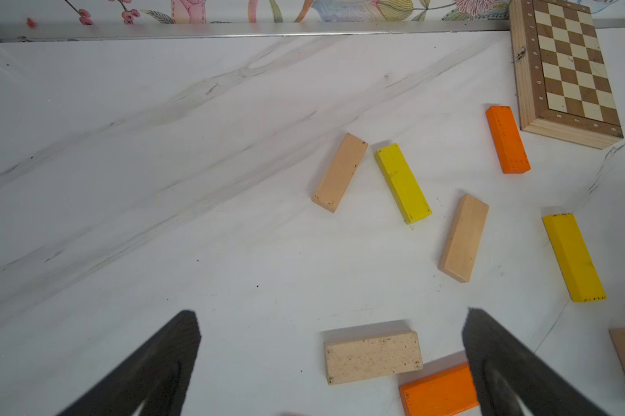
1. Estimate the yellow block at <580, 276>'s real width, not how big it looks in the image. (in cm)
4 centimeters
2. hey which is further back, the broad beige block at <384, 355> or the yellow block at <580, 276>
That would be the yellow block.
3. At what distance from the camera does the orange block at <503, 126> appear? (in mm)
About 367 millimeters.
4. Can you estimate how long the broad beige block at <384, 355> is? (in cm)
I'd say 9 centimeters.
